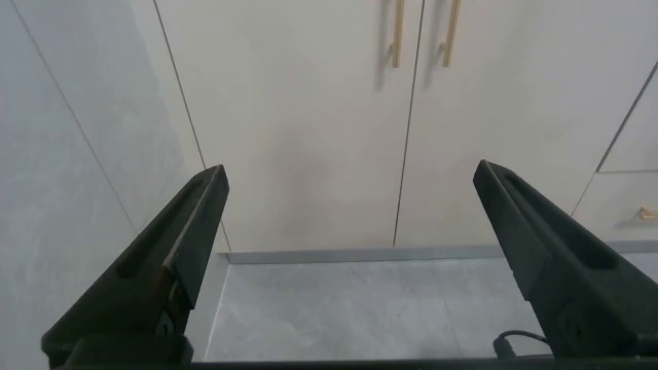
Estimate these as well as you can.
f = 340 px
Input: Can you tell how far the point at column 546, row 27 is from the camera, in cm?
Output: About 53.7 centimeters
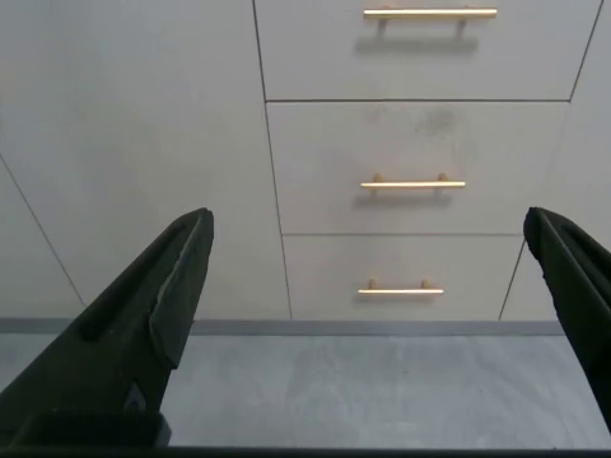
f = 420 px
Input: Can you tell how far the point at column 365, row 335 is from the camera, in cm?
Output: About 89.1 centimeters
